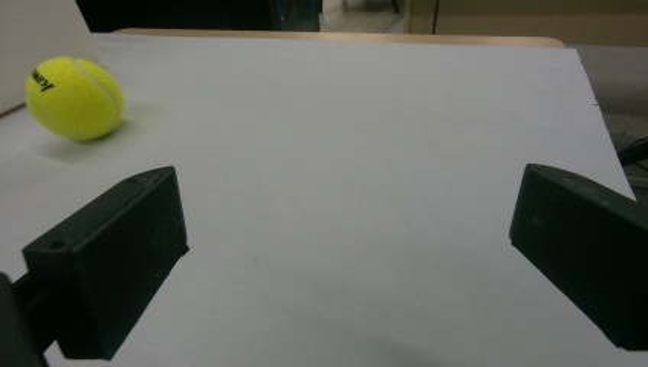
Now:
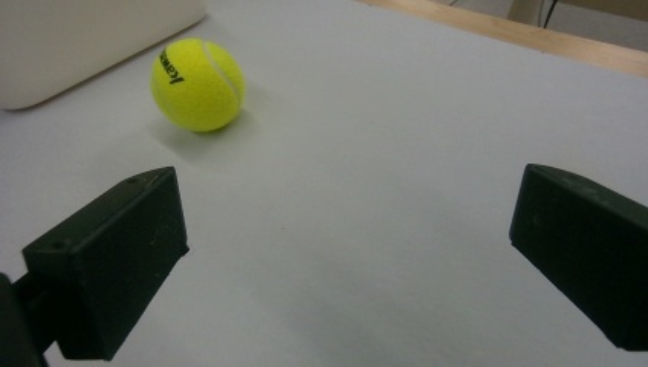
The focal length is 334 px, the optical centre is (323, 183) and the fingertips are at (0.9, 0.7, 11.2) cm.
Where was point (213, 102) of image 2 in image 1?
[87, 103]
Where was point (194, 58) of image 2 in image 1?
[63, 68]
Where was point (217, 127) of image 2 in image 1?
[101, 134]
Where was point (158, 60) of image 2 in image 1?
[30, 77]
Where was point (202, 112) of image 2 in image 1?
[78, 113]
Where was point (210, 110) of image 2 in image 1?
[85, 112]
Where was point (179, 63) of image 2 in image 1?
[48, 73]
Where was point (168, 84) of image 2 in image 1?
[40, 92]
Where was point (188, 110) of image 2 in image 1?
[63, 113]
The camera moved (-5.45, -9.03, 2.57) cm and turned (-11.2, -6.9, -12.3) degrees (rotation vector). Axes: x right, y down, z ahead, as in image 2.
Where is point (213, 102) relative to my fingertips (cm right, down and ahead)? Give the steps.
Match in image 1: (87, 103)
Lens distortion: small
Corrected for the turn = (87, 103) rotated by (11.2, 6.9, 12.3) degrees = (156, -7)
Shift in y = -7 - 102 = -109 px
Pixels from centre = -7 - 183 = -190 px
Depth = (focal length * move down - pixels from centre * move ahead) / shift = (334 * (-9.03) - (-190) * 2.57) / (-109) = (-3016.02 - (-488.3)) / (-109) = -2527.72 / (-109) = 23.2 cm
Right of the camera = (x - centre x) * depth / focal length = (213 - 323) * 23.2 / 334 = -7.6 cm
Down from the camera = (y - centre y) * depth / focal length = (102 - 183) * 23.2 / 334 = -5.6 cm
From the fingertips = (right, down, depth) - fingertips = (-7.6, -5.6, 23.2) - (0.9, 0.7, 11.2) = (-8.5, -6.3, 12.0) cm
Between the fingers? no
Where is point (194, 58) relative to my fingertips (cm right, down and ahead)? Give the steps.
Match in image 1: (63, 68)
Lens distortion: small
Corrected for the turn = (63, 68) rotated by (11.2, 6.9, 12.3) degrees = (136, -50)
Shift in y = -50 - 58 = -108 px
Pixels from centre = -50 - 183 = -233 px
Depth = (focal length * move down - pixels from centre * move ahead) / shift = (334 * (-9.03) - (-233) * 2.57) / (-108) = (-3016.02 - (-598.81)) / (-108) = -2417.21 / (-108) = 22.4 cm
Right of the camera = (x - centre x) * depth / focal length = (194 - 323) * 22.4 / 334 = -8.7 cm
Down from the camera = (y - centre y) * depth / focal length = (58 - 183) * 22.4 / 334 = -8.4 cm
From the fingertips = (right, down, depth) - fingertips = (-8.7, -8.4, 22.4) - (0.9, 0.7, 11.2) = (-9.6, -9.1, 11.2) cm
Between the fingers? no
